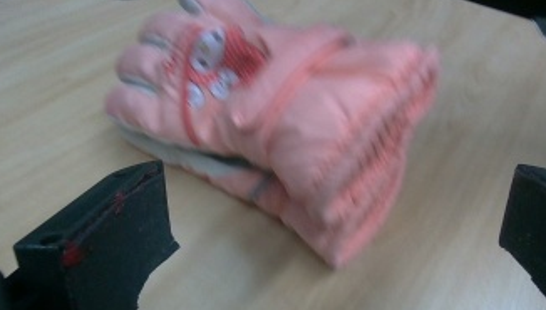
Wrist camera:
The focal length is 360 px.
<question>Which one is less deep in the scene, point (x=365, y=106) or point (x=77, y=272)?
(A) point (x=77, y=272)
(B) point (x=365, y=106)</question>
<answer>(A)</answer>
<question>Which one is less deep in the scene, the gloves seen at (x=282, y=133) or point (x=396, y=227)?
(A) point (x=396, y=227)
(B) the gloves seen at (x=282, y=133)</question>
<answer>(B)</answer>
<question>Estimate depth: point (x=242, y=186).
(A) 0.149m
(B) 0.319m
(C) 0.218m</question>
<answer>(C)</answer>
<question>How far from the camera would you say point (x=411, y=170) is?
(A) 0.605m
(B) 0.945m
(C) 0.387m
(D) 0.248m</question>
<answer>(D)</answer>
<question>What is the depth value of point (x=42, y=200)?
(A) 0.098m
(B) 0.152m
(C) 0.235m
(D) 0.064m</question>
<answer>(C)</answer>
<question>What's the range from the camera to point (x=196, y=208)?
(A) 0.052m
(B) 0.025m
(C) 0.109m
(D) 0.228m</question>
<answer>(D)</answer>
